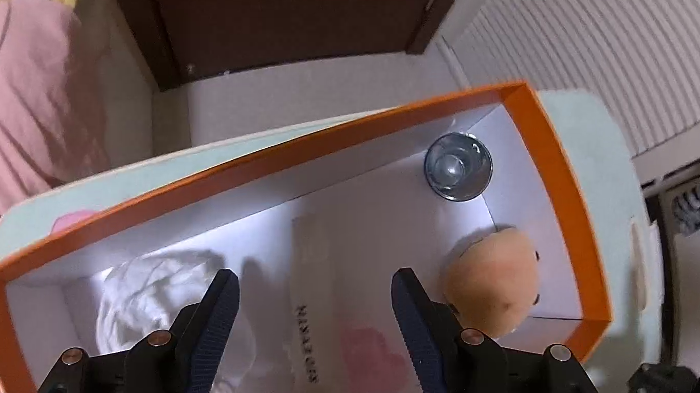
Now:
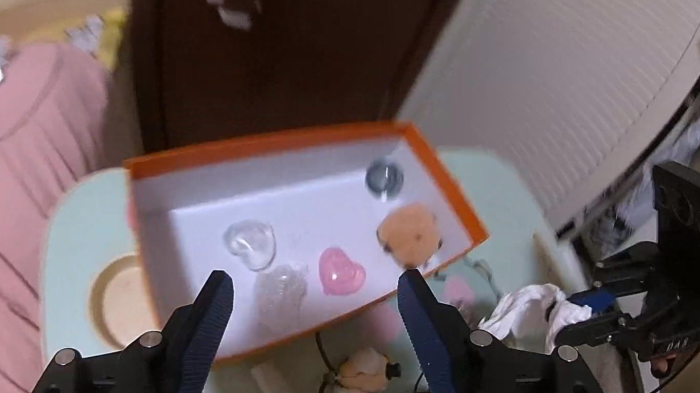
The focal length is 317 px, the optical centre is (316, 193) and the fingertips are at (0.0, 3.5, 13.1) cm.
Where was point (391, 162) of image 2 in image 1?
[474, 134]
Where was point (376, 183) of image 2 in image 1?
[444, 174]
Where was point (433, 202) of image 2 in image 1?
[539, 231]
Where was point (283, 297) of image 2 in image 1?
out of view
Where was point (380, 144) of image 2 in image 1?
[465, 115]
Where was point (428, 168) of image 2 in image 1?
[538, 162]
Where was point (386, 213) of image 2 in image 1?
[457, 238]
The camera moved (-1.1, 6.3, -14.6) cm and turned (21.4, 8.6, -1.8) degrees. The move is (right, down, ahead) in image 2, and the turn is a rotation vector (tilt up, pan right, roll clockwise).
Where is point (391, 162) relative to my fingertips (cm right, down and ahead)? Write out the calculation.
Same point in image 1: (474, 134)
Lens distortion: noticeable, but triangulation still works here
Without the rotation = (474, 134) rotated by (-21.4, -8.6, 1.8) degrees = (418, 258)
Disparity in y = 258 − 162 = 96 px
Pixels from centre = 258 − 193 = 65 px
Depth = (focal length × move down − pixels from centre × move ahead) / disparity = (317 × 6.3 − 65 × (-14.6)) / 96 = (1997.1 − (-949)) / 96 = 2946.1 / 96 = 30.7 cm
Right of the camera ≈ 7.5 cm
Down from the camera ≈ -3.1 cm
From the fingertips = (right, down, depth) − fingertips = (7.5, -3.1, 30.7) − (0.0, 3.5, 13.1) = (7.5, -6.6, 17.6) cm
Would closing now pinch that exact spot? no
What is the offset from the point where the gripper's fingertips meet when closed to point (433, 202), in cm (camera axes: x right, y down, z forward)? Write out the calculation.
Same point in image 1: (539, 231)
Lens distortion: noticeable, but triangulation still works here
Without the rotation = (539, 231) rotated by (-21.4, -8.6, 1.8) degrees = (493, 360)
Disparity in y = 360 − 202 = 158 px
Pixels from centre = 360 − 193 = 167 px
Depth = (focal length × move down − pixels from centre × move ahead) / disparity = (317 × 6.3 − 167 × (-14.6)) / 158 = (1997.1 − (-2438.2)) / 158 = 4435.3 / 158 = 28.1 cm
Right of the camera ≈ 10.9 cm
Down from the camera ≈ 0.8 cm
From the fingertips = (right, down, depth) − fingertips = (10.9, 0.8, 28.1) − (0.0, 3.5, 13.1) = (10.9, -2.7, 15.0) cm
Would closing now pinch that exact spot? no
